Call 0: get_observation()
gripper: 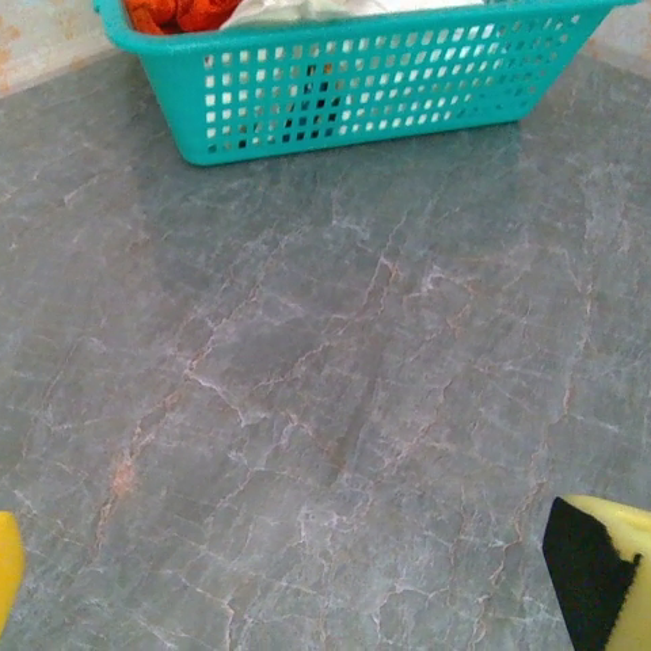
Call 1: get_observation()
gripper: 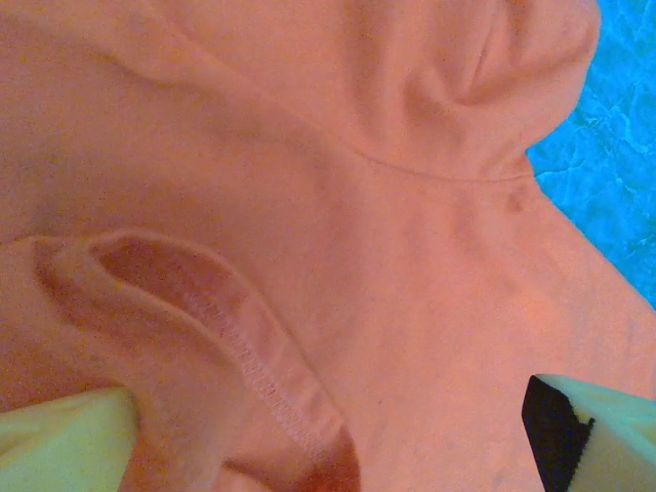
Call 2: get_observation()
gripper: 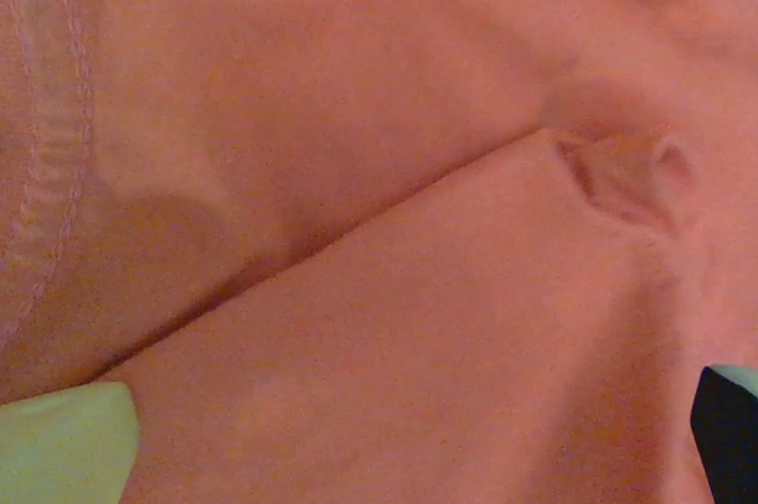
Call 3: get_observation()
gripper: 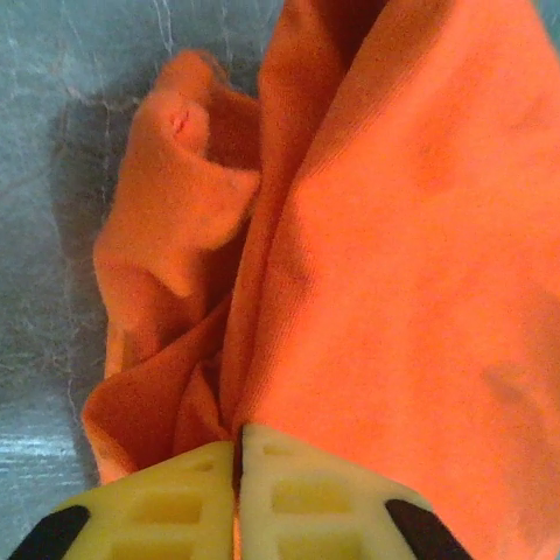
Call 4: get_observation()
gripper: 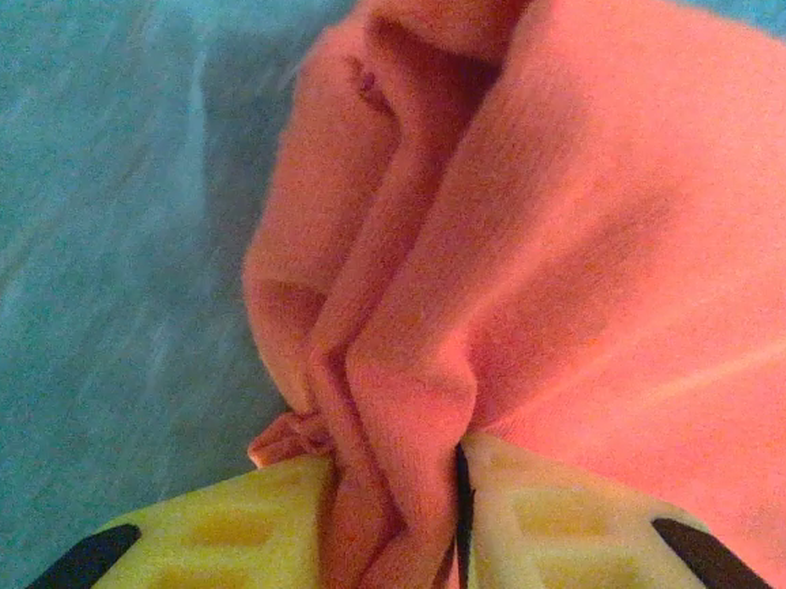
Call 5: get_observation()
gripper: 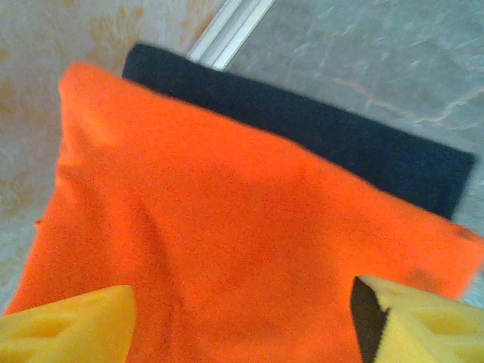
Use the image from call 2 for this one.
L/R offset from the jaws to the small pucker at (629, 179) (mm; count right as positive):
56
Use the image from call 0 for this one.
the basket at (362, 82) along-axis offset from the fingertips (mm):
314
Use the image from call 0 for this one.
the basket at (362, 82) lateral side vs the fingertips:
right
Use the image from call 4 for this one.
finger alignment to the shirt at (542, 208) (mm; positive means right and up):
(22, 45)
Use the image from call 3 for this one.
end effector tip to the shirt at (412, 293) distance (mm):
88
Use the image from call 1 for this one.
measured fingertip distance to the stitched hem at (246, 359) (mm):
41
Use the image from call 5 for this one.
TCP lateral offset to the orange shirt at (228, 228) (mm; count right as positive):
-7
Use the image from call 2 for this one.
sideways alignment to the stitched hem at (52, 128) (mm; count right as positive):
-67
